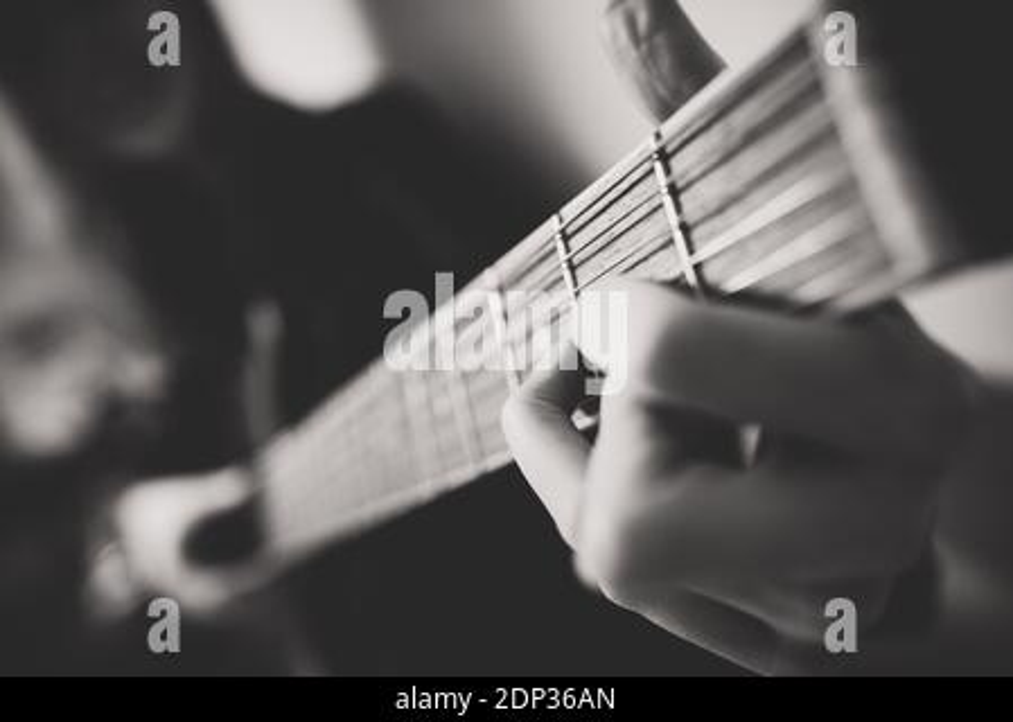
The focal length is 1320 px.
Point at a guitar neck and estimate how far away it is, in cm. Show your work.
Pixel: (657, 215)
Edge pixels: (265, 506), (887, 113)
Size in pixels = √((887 - 265)² + (506 - 113)²) = 736 px
Physical size ≈ 23.0 cm
Distance = focal length · physical size / size in pixels = 1320 · 23.0 / 736 = 41.2 cm
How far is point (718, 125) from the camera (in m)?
0.398
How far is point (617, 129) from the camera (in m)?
0.564
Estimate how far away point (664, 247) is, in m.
0.423
